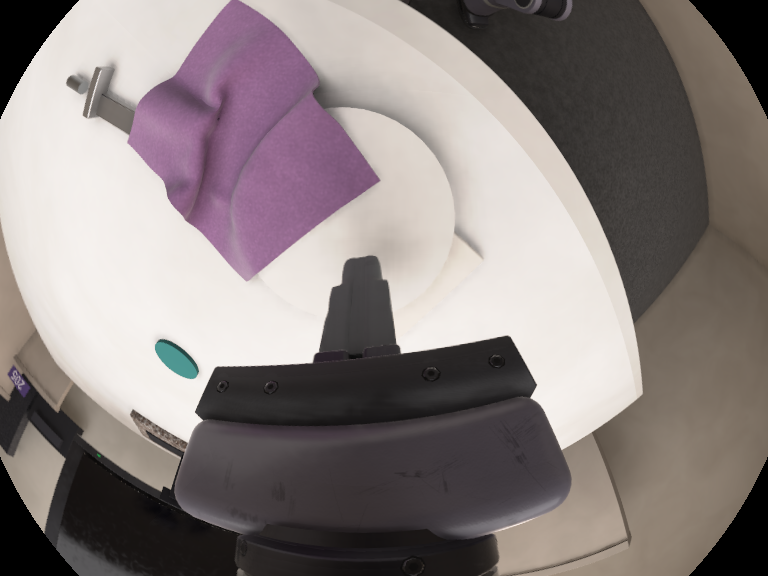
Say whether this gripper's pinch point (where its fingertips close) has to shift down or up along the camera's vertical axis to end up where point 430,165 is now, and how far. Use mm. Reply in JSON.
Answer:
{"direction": "up", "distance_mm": 69}

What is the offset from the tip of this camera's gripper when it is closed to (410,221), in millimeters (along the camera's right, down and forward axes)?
(29, -37, 9)

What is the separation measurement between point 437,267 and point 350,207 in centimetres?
7.4

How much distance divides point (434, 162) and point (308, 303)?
5.62 inches

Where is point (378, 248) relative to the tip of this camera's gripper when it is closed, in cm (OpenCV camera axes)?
(0.8, -2.1, 2.0)

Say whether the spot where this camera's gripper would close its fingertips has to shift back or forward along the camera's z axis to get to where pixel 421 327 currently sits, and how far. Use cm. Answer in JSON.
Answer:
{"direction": "forward", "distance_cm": 9.4}

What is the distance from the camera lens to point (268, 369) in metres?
0.067

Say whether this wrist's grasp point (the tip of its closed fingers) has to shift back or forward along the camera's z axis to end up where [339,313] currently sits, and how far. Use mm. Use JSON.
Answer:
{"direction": "back", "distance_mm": 52}

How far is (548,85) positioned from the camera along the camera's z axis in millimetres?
598

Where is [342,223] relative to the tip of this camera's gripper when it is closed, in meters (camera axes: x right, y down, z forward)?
(-0.016, -0.037, 0.012)

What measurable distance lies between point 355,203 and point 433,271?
73 mm

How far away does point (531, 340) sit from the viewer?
0.873ft

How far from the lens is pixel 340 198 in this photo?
0.154m

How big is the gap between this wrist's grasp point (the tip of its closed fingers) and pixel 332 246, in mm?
39

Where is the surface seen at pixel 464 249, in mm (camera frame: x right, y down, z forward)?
(63, -30, 191)

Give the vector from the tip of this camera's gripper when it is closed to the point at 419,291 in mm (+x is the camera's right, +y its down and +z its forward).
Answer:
(38, 9, 36)

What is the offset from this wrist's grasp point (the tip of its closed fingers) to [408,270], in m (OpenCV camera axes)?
(0.029, -0.006, 0.028)

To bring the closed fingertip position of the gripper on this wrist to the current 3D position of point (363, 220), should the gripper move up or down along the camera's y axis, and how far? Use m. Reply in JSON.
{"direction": "up", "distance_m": 0.038}

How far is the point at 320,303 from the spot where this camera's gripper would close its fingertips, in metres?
0.065

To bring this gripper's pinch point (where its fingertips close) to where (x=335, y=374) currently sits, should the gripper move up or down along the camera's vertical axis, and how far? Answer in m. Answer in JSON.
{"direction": "down", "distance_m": 0.030}
